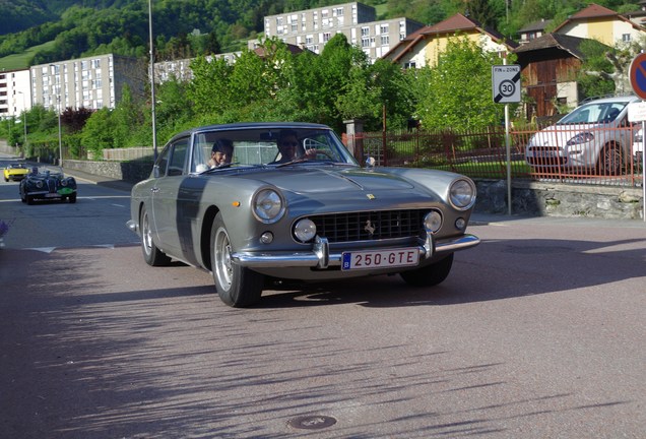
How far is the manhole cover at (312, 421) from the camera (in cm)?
393.9
